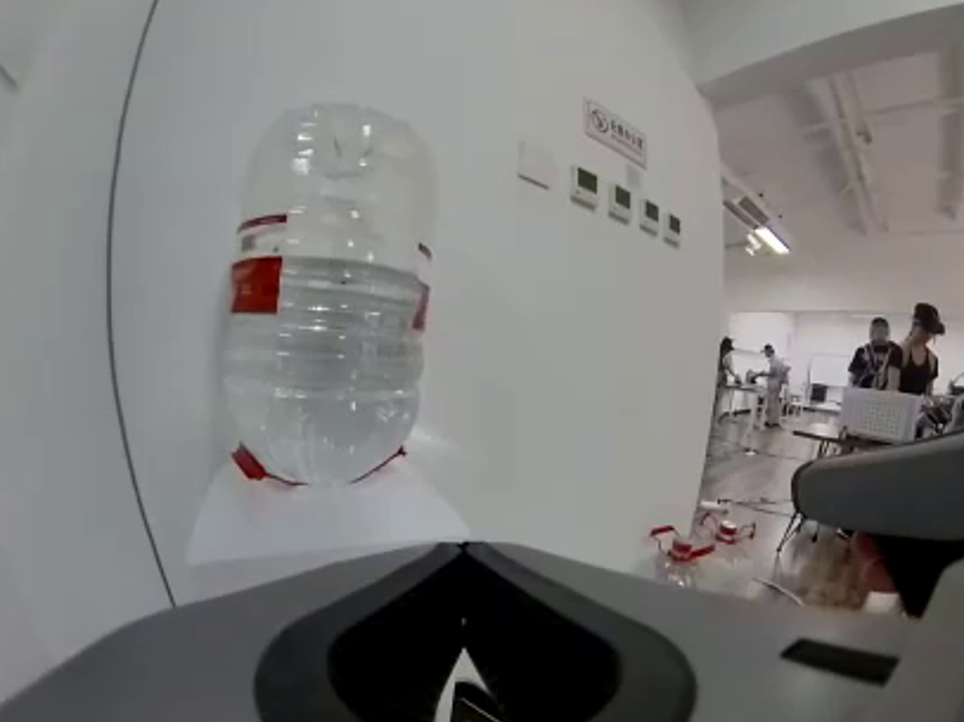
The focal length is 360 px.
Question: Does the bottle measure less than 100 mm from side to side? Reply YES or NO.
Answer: NO

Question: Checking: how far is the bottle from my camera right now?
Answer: 345 mm

